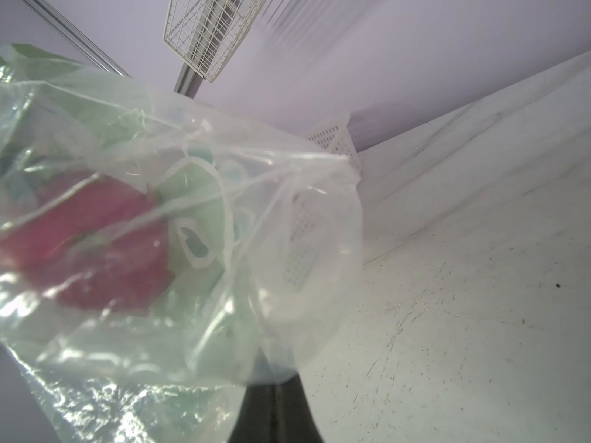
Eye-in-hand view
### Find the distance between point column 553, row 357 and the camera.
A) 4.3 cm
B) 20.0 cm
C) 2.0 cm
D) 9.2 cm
B)

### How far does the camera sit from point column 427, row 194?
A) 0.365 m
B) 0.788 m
A)

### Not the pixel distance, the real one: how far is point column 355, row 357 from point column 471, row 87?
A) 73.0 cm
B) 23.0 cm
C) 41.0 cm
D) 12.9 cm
C)

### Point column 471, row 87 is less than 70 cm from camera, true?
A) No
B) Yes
B)

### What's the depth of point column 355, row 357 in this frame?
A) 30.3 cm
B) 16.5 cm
A)

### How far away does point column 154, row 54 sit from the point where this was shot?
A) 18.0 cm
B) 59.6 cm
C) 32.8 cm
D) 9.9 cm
B)

